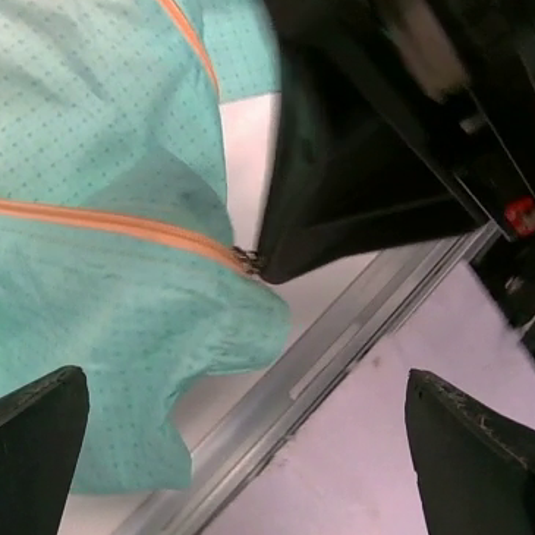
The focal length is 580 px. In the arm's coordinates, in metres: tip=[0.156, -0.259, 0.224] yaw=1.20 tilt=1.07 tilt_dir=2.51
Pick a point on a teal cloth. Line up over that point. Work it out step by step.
Teal cloth: at (3, 78)
Spot straight below the gripper: (172, 385)
Offset right in the picture ≈ -0.065 m
Offset up in the picture ≈ 0.159 m
Picture right, in the arm's axes = (cos(yaw), sin(yaw)) = (cos(1.20), sin(1.20)) = (0.362, 0.932)
Picture up, in the arm's axes = (-sin(yaw), cos(yaw)) = (-0.932, 0.362)
Move = offset right × picture right + offset up × picture up = -0.065 × (0.362, 0.932) + 0.159 × (-0.932, 0.362) = (-0.172, -0.003) m
Target = tip + move = (0.156, -0.259) + (-0.172, -0.003) = (-0.016, -0.262) m
Distance to move = √((-0.172)² + (-0.003)²) = 0.172 m
Lined up to begin with (within 0.02 m)? 0.172 ≥ 0.02, so no
